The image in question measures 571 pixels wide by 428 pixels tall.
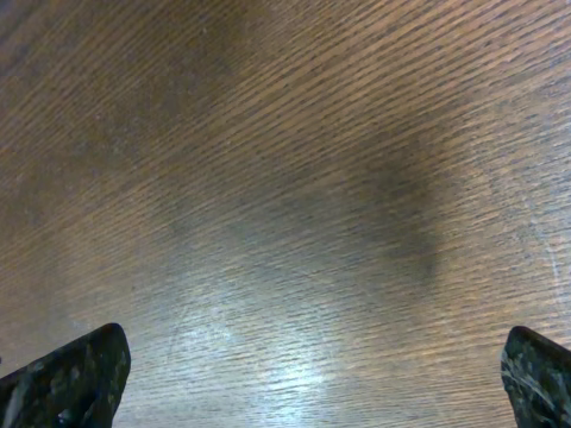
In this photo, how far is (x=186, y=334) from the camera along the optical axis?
0.186 metres

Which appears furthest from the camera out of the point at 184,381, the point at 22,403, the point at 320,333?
the point at 184,381

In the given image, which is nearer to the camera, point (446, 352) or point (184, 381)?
point (446, 352)

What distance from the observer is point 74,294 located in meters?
0.212

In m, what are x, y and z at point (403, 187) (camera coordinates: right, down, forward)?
(0.038, -0.009, 0.120)

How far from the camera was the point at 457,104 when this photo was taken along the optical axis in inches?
4.16

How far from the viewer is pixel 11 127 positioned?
0.189 meters

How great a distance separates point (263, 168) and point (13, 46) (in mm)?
123

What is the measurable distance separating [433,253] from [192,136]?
96 millimetres

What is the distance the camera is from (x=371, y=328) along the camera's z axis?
142 mm

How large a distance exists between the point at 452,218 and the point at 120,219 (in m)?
0.140

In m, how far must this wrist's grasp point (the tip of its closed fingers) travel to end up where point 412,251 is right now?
0.051

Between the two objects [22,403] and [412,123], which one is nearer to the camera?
[22,403]

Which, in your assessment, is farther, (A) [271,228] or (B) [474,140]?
(A) [271,228]

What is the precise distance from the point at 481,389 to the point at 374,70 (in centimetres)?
11.5

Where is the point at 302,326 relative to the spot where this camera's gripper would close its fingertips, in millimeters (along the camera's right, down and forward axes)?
(-1, 11, 61)

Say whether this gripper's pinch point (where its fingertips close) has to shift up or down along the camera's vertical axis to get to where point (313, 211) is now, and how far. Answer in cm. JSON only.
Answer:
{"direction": "up", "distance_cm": 3.6}

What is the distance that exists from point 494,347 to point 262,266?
8.8cm

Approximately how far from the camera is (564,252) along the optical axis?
10.6 centimetres

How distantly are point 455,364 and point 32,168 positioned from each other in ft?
0.668

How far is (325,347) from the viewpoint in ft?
0.506

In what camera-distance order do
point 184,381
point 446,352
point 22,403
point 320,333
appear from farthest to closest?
point 184,381, point 320,333, point 446,352, point 22,403

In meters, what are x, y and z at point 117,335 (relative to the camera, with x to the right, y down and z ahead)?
(-0.039, 0.028, 0.093)

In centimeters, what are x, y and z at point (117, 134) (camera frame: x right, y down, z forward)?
(-6.8, -3.2, 16.3)

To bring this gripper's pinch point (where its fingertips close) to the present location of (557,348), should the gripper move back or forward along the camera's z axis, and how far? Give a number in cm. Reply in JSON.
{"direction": "back", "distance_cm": 2.0}

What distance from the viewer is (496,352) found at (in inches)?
4.90

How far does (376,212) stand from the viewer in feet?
0.414
